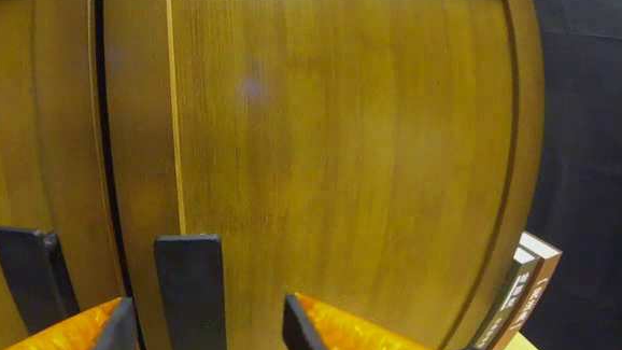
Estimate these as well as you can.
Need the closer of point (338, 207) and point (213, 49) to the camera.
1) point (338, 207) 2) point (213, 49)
2)

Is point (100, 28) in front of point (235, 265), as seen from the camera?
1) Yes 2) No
1)

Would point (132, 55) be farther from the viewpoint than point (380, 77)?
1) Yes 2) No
2)

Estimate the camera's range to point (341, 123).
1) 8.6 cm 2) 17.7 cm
2)

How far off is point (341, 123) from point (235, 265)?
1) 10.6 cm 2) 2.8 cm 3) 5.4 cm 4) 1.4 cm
1)

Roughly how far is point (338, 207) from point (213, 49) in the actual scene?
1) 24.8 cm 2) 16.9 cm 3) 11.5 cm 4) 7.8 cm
3)

